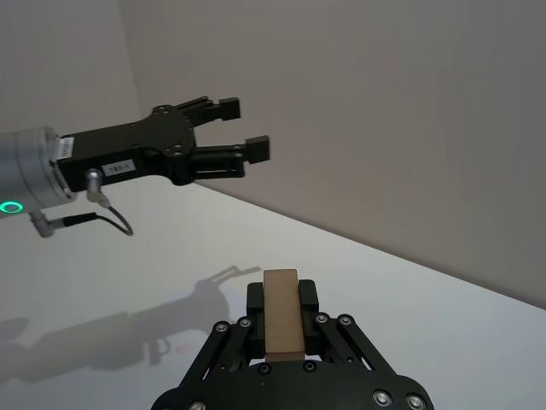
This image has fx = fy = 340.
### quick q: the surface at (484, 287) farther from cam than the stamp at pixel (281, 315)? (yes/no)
Yes

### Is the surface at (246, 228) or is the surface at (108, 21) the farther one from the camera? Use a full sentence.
Of the two, the surface at (246, 228) and the surface at (108, 21), the farther is the surface at (108, 21).

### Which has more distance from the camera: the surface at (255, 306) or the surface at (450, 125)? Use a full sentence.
Given the surface at (450, 125) and the surface at (255, 306), the farther one from the lens is the surface at (450, 125).

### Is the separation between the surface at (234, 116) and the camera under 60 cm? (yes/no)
Yes

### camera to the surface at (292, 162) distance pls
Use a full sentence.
The estimated depth of the surface at (292, 162) from the camera is 51.5 cm.

